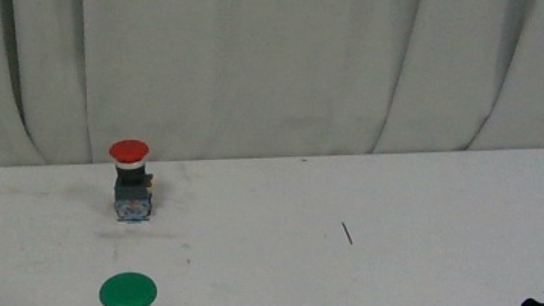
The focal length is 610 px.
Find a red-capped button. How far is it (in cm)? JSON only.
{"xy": [125, 153], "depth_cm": 58.1}
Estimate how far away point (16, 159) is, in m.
0.706
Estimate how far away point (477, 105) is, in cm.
68.1
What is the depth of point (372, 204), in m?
0.630
